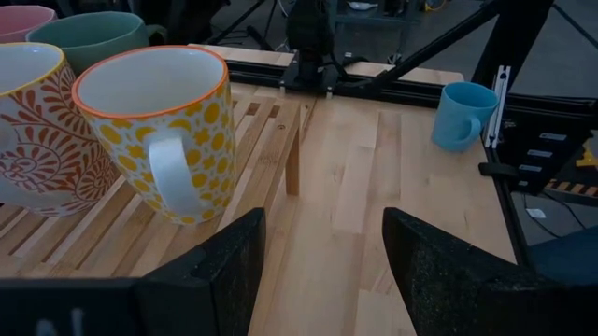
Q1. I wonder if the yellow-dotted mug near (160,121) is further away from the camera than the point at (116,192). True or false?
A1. false

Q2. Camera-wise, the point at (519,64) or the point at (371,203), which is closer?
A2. the point at (371,203)

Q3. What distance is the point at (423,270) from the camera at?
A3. ~7.8 cm

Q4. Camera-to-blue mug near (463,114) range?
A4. ~48.5 cm

